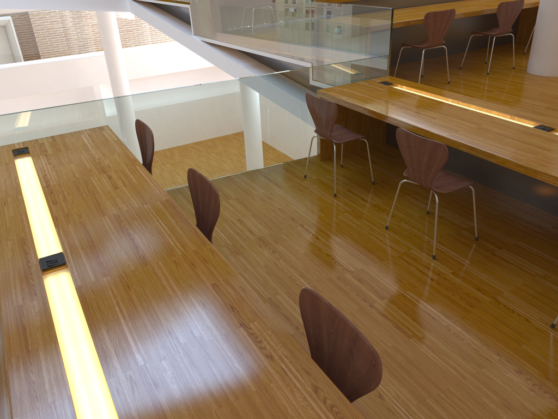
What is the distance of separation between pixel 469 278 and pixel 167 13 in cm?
730

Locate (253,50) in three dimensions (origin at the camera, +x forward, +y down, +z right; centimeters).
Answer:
(593, -195, -31)

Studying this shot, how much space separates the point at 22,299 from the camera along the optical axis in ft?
5.46

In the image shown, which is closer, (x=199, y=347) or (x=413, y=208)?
(x=199, y=347)

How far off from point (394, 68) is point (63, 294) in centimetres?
467

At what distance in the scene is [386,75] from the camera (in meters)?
4.23

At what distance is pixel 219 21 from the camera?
641cm

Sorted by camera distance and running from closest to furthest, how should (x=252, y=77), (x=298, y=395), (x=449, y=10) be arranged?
1. (x=298, y=395)
2. (x=252, y=77)
3. (x=449, y=10)

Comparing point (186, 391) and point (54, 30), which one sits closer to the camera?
point (186, 391)

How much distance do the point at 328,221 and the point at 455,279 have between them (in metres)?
0.93

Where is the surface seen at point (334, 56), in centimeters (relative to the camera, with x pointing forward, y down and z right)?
(474, -150, 55)

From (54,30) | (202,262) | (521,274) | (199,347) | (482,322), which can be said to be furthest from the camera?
(54,30)

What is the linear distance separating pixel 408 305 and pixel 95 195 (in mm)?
1656

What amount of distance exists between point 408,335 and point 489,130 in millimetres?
1414

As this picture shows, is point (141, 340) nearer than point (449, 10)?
Yes

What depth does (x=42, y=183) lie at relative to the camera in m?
2.52

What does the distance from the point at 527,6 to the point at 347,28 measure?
7.47 ft

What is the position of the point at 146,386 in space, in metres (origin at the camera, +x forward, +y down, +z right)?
(1.30, 0.48, -0.36)

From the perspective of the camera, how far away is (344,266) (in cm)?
278

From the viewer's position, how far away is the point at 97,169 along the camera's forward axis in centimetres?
265

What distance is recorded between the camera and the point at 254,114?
384 cm

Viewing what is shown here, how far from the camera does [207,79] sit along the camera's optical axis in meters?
15.4

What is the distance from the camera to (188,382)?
1.31 meters
